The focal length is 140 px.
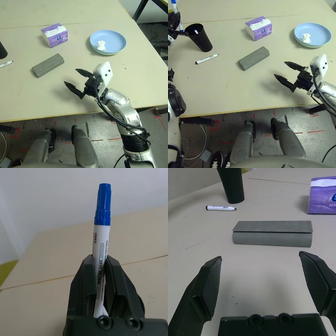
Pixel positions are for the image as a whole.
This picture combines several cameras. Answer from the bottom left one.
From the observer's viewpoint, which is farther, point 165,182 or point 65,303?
point 165,182

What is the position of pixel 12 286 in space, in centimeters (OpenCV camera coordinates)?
(-23.2, 11.3, 44.6)

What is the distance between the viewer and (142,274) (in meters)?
0.36

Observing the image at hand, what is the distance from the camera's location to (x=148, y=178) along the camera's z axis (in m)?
0.80

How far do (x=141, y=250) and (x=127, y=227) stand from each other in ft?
0.67

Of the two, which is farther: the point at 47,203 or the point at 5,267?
the point at 47,203

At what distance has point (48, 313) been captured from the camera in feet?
1.06

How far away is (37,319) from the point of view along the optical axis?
0.32 metres

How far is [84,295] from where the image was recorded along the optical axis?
0.08m

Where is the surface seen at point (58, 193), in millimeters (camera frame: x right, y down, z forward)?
(-161, -370, 872)

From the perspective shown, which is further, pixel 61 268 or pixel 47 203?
pixel 47 203

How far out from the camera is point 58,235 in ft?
2.47

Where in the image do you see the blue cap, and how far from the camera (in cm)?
(102, 210), 11.2 cm

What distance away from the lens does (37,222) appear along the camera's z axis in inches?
38.33

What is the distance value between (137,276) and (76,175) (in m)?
0.72

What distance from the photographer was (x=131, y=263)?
411 mm

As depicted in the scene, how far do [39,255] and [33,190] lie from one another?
20.09 inches

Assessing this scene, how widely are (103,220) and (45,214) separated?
90.7 centimetres
